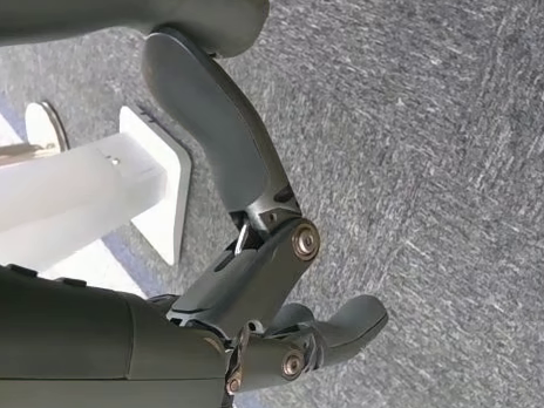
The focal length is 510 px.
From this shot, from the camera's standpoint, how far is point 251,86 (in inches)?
40.65

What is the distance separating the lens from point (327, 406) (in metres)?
1.10

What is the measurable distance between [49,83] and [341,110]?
1465mm

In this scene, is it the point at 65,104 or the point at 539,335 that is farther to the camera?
the point at 65,104

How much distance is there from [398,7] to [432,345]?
1.764 ft

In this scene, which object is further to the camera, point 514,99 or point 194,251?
point 194,251

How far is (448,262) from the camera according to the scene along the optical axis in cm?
77.6

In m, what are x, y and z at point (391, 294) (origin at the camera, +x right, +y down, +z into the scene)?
(0.211, 0.161, 0.880)

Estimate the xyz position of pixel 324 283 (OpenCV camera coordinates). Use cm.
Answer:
(10.6, 16.1, 101.1)

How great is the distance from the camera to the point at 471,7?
66.3 cm

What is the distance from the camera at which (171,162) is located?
4.245 feet

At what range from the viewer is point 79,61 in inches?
66.41

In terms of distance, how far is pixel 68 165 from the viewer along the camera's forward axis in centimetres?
126.8

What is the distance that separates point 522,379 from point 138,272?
1.29m

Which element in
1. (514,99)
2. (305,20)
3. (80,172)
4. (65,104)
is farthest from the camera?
(65,104)

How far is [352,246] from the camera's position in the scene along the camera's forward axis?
0.93 m

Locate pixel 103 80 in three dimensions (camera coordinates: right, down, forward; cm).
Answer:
(-51.3, -37.5, 157.6)

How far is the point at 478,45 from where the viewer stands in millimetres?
668

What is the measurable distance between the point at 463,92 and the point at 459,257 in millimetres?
243

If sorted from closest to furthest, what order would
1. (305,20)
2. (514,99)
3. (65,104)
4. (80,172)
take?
(514,99), (305,20), (80,172), (65,104)

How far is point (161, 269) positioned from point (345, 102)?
92.8cm

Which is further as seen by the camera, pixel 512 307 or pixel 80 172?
pixel 80 172

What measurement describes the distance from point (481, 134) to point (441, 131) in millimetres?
61
